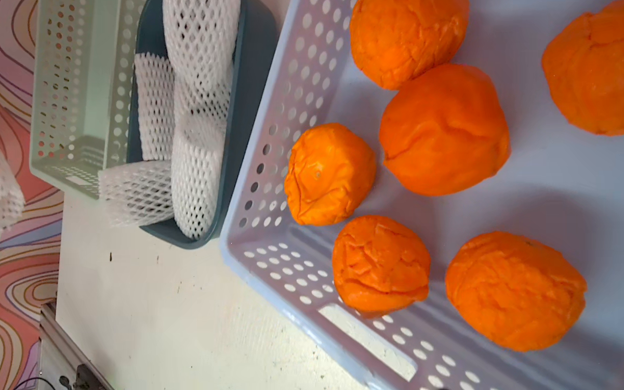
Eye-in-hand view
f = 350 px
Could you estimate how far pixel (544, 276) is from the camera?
196 mm
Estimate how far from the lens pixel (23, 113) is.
602 mm
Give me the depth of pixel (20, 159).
610 mm
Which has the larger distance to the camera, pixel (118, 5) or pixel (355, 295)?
pixel (118, 5)
